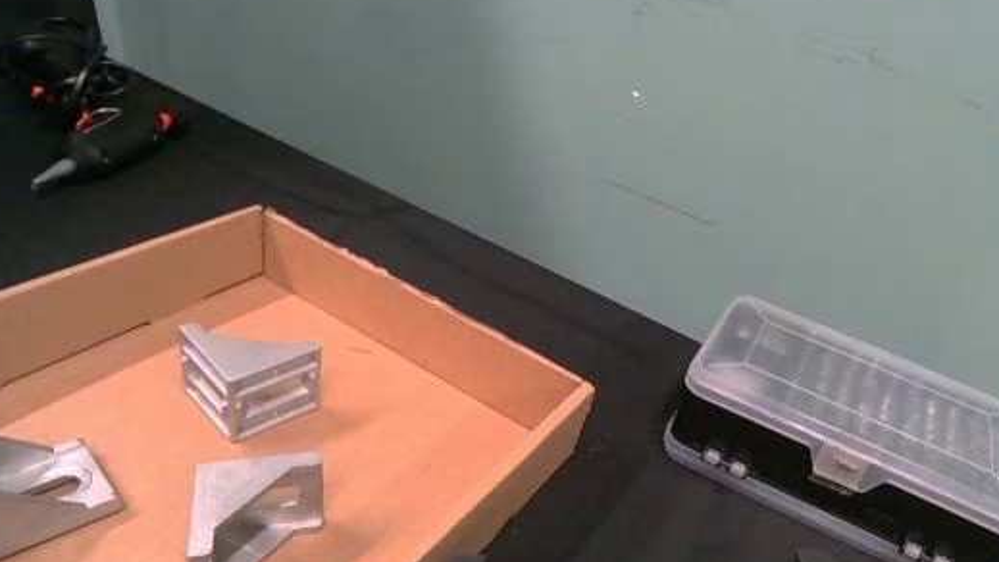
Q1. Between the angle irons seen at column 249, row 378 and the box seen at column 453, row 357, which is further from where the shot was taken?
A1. The box.

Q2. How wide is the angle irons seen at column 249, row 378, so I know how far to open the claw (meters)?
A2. 0.056 meters.

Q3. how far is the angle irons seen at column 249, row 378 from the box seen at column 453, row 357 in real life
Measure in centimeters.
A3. 9.4 centimeters.

